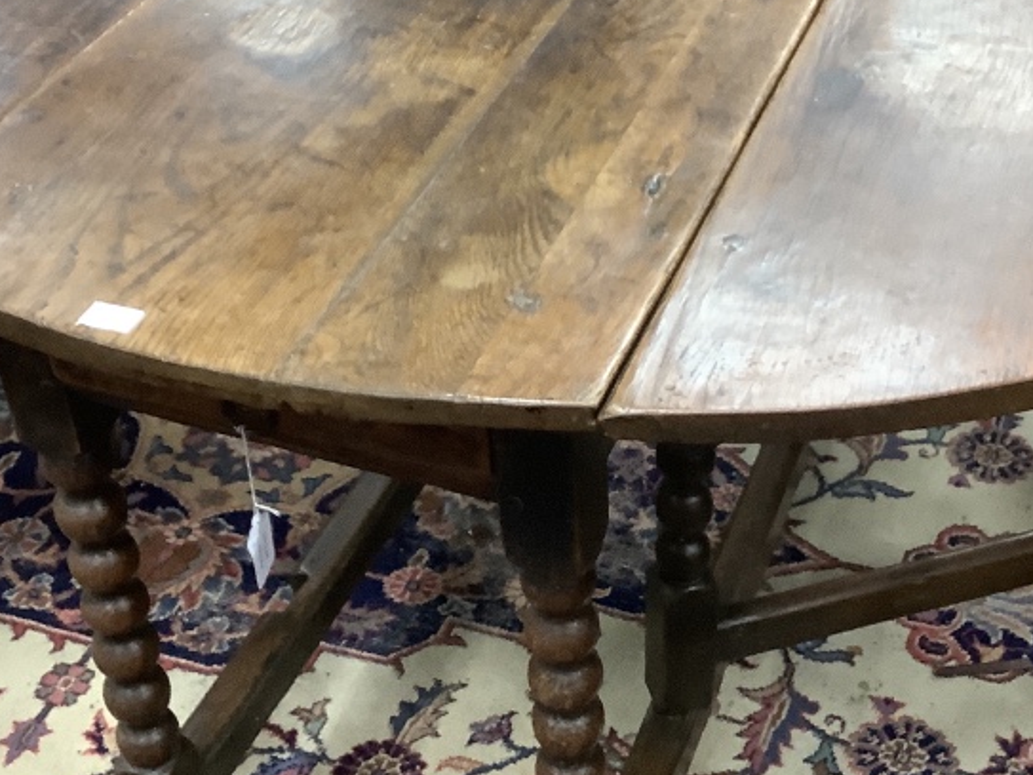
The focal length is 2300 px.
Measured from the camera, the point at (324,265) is 207.3 centimetres away.
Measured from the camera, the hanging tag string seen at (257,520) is 250.1 centimetres away.
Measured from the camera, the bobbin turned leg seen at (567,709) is 240.5 centimetres away.
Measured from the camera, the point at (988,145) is 220.2 centimetres away.
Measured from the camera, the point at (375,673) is 321.0 centimetres away.
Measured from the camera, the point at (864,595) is 286.5 centimetres away.
